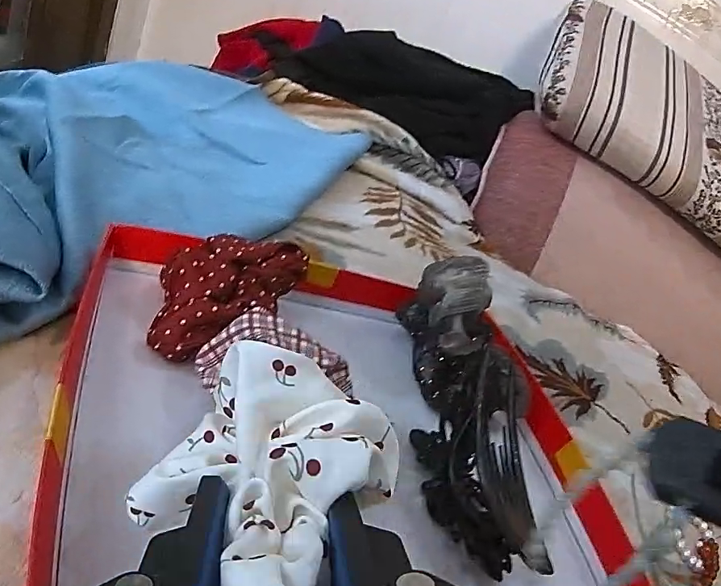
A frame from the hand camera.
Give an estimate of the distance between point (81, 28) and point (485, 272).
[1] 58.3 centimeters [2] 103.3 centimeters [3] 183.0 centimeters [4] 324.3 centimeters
2
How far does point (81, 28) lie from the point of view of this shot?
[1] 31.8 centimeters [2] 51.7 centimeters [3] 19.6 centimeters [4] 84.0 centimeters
4
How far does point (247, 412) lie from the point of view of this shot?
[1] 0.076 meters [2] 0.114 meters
2
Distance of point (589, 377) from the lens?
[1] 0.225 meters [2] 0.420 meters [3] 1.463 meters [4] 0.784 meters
2
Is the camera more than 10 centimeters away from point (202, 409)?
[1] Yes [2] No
1
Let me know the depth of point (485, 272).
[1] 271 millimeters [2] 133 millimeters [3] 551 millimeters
1
